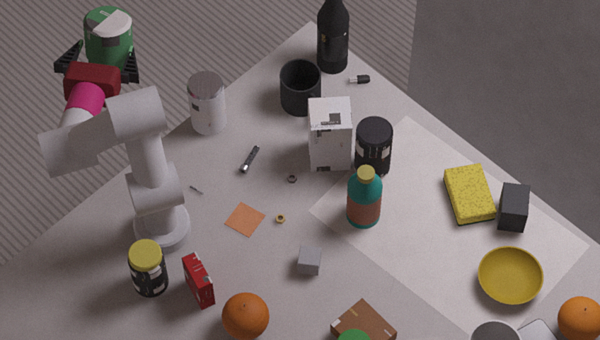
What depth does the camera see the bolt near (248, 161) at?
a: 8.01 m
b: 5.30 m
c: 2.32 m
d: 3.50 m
c
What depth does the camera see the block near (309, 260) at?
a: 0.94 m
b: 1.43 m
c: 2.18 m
c
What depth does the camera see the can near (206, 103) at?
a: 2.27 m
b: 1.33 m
a
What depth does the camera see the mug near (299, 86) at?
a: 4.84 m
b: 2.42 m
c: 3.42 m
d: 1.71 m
b
